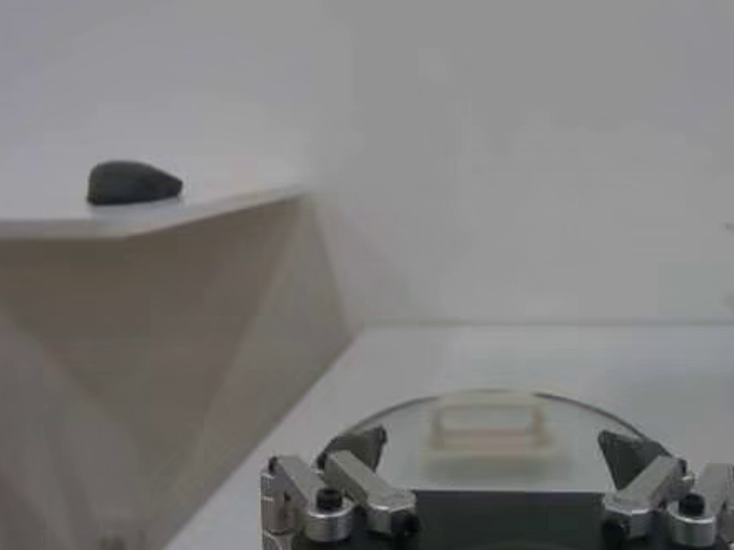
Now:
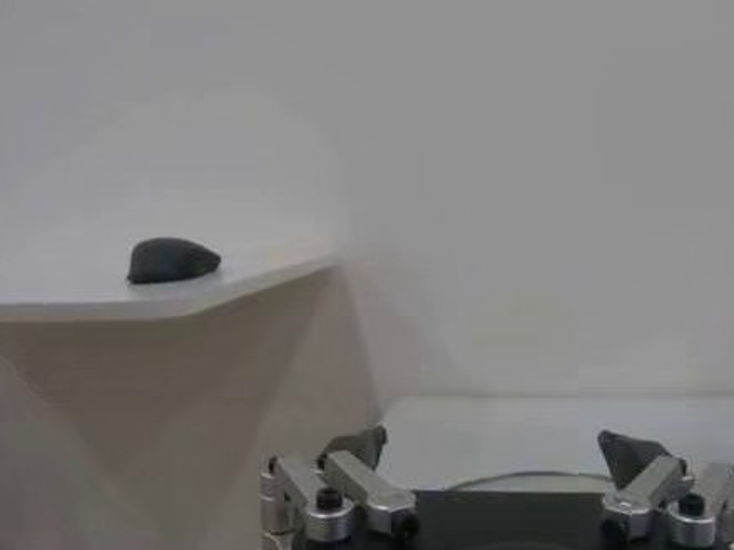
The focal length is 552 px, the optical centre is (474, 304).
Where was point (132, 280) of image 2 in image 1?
[93, 201]
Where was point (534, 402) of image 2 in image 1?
[496, 330]
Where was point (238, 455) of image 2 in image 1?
[214, 381]
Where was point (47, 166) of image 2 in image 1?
[6, 88]
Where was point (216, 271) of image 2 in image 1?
[178, 195]
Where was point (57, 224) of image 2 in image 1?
[22, 150]
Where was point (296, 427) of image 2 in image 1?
[269, 353]
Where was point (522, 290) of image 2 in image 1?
[486, 220]
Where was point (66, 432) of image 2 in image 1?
[45, 357]
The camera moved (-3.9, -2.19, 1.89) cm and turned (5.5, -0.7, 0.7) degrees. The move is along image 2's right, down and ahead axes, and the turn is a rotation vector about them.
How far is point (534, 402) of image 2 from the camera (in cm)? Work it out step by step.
Same point in image 1: (496, 330)
Lens distortion: small
With the camera's turn undone = (496, 330) rotated by (-5.5, 0.7, -0.7) degrees = (504, 383)
Disparity in x = 504 - 534 = -30 px
Pixels from centre = 504 - 474 = 30 px
Depth = (focal length · move right - pixels from centre · move ahead) / disparity = (552 · (-3.9) - 30 · 1.89) / (-30) = (-2152.8 - 56.7) / (-30) = -2209.5 / (-30) = 73.7 cm
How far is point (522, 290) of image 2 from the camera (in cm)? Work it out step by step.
Same point in image 1: (486, 220)
Lens distortion: small
With the camera's turn undone = (486, 220) rotated by (-5.5, 0.7, -0.7) degrees = (492, 273)
Disparity in x = 492 - 522 = -30 px
Pixels from centre = 492 - 474 = 18 px
Depth = (focal length · move right - pixels from centre · move ahead) / disparity = (552 · (-3.9) - 18 · 1.89) / (-30) = (-2152.8 - 34.02) / (-30) = -2186.82 / (-30) = 72.9 cm
